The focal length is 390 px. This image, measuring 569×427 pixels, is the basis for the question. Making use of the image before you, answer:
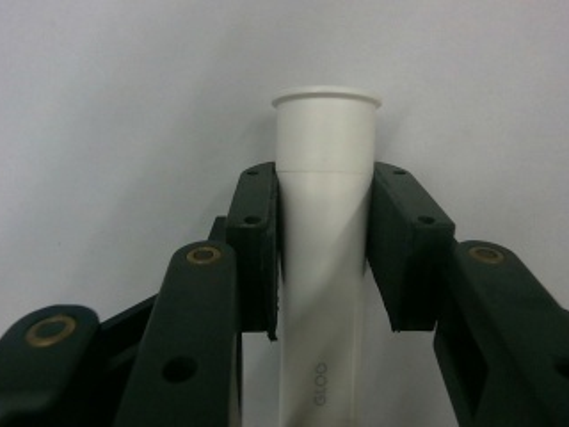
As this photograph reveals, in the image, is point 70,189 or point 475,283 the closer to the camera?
point 475,283

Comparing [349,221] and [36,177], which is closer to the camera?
[349,221]

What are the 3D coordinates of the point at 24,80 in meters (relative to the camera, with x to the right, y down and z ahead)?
(-0.078, -0.039, 0.116)

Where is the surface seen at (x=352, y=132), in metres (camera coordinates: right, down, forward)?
(0.014, -0.017, 0.081)

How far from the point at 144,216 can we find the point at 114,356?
5.4 centimetres

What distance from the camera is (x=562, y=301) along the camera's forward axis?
107mm

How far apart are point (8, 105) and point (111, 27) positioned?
39 millimetres

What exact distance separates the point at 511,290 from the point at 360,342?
0.035 meters

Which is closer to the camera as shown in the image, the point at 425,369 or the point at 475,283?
the point at 475,283

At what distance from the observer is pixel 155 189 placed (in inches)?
4.50

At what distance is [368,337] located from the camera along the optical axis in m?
0.111

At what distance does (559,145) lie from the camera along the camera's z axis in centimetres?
10.6

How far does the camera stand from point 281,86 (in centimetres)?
11.1

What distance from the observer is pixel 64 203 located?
11.6 cm

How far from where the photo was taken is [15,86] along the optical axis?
117 mm

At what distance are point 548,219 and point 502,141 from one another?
0.026 m

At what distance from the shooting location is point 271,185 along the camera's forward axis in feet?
0.277
